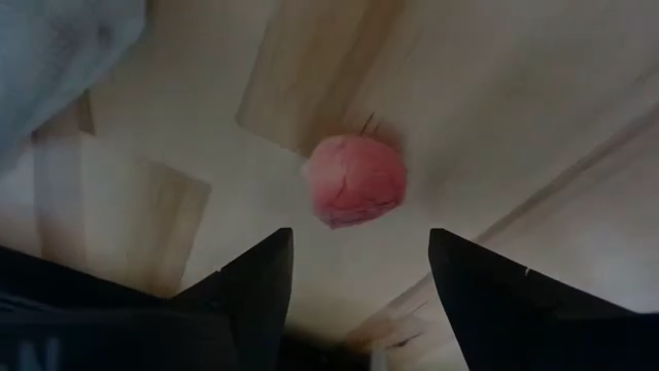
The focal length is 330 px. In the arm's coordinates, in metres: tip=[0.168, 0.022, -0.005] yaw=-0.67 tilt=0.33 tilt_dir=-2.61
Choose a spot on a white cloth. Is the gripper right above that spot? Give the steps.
White cloth: pixel (65, 36)
Spot straight below the gripper: (365, 215)
Offset right in the picture: about -0.056 m
Offset up in the picture: about 0.068 m
Picture right, in the arm's axes = (cos(yaw), sin(yaw)) = (cos(-0.67), sin(-0.67)) = (0.784, -0.621)
Picture up, in the arm's axes = (-sin(yaw), cos(yaw)) = (0.621, 0.784)
Move = offset right * picture right + offset up * picture up = -0.056 * (0.784, -0.621) + 0.068 * (0.621, 0.784) = (-0.002, 0.088) m
Goal = tip + move = (0.168, 0.022) + (-0.002, 0.088) = (0.166, 0.110) m
Distance to move = sqrt((-0.002)^2 + 0.088^2) = 0.088 m
Lined up (within 0.02 m)? 0.088 >= 0.02, so no
